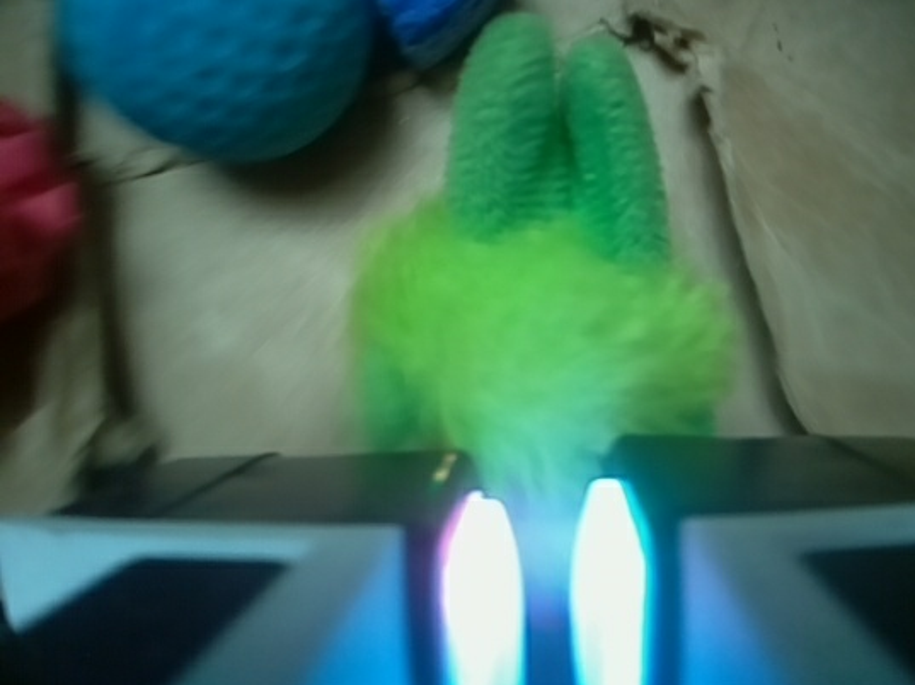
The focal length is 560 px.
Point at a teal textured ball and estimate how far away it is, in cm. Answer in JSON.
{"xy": [213, 9], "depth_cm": 6.0}
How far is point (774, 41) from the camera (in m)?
0.10
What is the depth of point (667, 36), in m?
0.09
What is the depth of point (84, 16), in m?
0.06
